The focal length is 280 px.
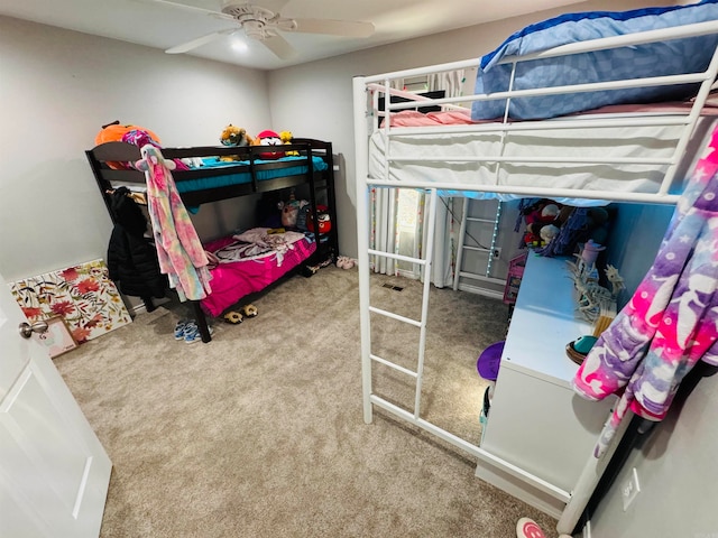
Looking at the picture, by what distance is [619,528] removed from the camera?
0.93 m

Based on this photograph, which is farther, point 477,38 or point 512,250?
point 512,250

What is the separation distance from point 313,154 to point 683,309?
11.4ft

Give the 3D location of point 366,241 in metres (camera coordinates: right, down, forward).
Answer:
(0.03, -0.13, 1.29)

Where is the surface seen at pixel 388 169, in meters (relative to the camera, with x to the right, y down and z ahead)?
(0.13, -0.42, 1.18)

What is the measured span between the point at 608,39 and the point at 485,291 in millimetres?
2598

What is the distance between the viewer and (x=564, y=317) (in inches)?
57.1

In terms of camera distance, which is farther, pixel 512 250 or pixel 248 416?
pixel 512 250

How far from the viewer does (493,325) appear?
2523 millimetres

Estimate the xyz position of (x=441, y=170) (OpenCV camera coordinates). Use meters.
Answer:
(0.32, -0.38, 1.10)

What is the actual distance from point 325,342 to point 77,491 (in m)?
1.54

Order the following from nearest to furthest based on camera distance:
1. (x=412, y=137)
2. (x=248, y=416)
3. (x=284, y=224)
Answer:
(x=412, y=137) < (x=248, y=416) < (x=284, y=224)

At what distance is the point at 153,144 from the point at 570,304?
2.79m

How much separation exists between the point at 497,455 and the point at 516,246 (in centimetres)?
208

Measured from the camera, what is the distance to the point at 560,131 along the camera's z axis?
855mm

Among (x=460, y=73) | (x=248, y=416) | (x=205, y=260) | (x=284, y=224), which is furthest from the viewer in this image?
(x=284, y=224)

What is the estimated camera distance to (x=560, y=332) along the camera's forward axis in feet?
4.35

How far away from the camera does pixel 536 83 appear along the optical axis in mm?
833

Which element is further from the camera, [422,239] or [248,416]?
[422,239]

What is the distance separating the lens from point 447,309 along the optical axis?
2.77 metres

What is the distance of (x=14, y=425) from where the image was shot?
0.91 m

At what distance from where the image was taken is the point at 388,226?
3.34 meters

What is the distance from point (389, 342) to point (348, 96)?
8.88 feet
